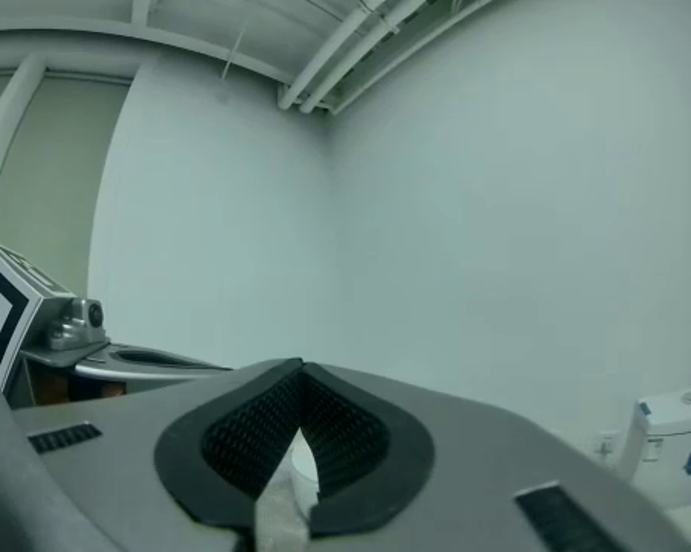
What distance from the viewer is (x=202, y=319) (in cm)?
98.0

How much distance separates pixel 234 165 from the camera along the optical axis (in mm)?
1134

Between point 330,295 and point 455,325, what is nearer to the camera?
point 455,325

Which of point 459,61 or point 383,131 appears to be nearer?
point 459,61

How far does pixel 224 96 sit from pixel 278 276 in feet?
4.066

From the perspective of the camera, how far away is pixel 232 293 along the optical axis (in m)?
1.093

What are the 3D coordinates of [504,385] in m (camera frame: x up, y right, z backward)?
(-0.471, 0.683, -0.874)

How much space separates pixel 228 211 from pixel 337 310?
934 mm

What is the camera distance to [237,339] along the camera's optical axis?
108.9cm

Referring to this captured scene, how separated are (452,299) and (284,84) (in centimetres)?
176.7

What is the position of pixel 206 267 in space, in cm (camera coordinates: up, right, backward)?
(3.1, -68.5, -101.3)

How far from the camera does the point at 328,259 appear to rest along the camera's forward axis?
153.6 centimetres

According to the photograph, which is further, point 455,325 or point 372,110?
point 372,110

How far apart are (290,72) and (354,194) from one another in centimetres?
100.6

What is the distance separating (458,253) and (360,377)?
1.065 metres

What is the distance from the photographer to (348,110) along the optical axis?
57.77 inches

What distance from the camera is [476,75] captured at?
81.3 cm

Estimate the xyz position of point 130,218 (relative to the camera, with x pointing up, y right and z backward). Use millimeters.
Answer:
(247, -990, -769)

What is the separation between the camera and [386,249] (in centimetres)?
132.6

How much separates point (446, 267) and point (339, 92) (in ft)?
5.067

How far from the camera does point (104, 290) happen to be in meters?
0.682
